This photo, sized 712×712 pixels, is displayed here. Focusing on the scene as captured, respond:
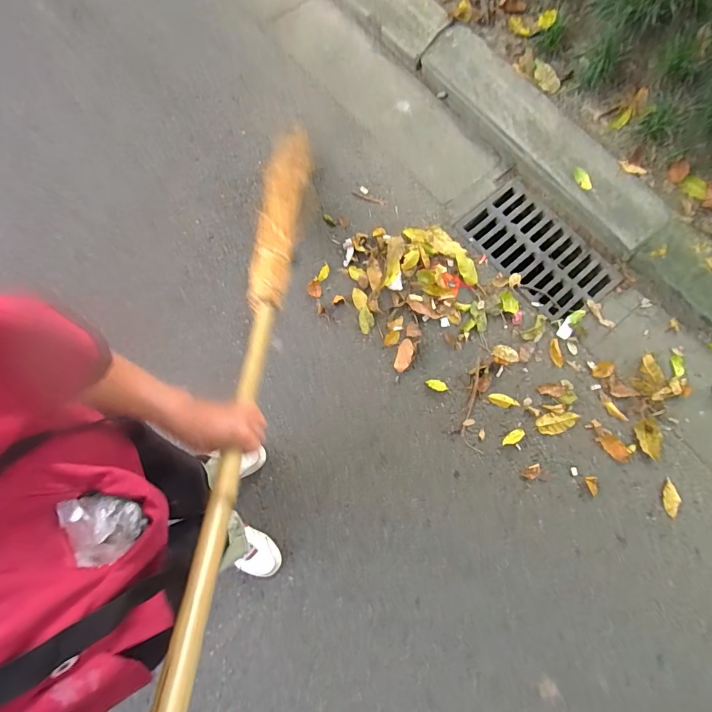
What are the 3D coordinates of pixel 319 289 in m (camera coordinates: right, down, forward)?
(-0.115, -0.207, 1.305)

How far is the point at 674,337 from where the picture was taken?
132.8 centimetres

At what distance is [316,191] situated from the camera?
1351 mm

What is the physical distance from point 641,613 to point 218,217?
5.583 feet

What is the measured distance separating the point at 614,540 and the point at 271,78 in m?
1.849

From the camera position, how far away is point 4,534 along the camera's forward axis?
342 millimetres

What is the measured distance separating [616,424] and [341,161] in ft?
3.946

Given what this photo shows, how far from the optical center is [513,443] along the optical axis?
1.231 meters

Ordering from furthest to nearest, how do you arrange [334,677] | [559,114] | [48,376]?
[559,114]
[334,677]
[48,376]

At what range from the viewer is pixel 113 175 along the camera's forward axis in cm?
139.8

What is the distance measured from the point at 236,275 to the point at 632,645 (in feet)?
5.025

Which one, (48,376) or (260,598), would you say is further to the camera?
(260,598)

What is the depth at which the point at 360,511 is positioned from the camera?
46.91 inches

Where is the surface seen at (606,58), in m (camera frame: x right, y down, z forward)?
(0.821, -0.975, 1.367)

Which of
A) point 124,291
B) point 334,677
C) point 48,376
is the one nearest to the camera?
point 48,376

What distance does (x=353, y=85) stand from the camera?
4.946ft

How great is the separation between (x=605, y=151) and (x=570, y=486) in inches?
42.92

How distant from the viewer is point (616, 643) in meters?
1.120

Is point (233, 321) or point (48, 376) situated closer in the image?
point (48, 376)

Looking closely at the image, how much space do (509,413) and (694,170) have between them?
1.024 meters

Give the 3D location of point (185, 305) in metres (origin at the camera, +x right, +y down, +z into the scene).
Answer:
(-0.523, -0.156, 1.281)

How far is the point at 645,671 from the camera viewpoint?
43.90 inches

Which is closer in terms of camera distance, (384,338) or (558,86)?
(384,338)
